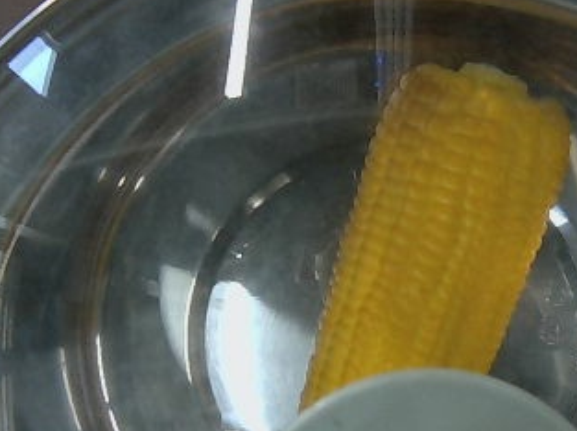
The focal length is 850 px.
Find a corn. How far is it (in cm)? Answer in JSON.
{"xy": [467, 155], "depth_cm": 20.7}
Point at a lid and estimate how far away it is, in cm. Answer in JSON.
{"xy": [98, 260], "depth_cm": 23.5}
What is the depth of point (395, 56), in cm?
20.8
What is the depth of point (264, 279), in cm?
27.7
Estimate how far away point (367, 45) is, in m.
0.202
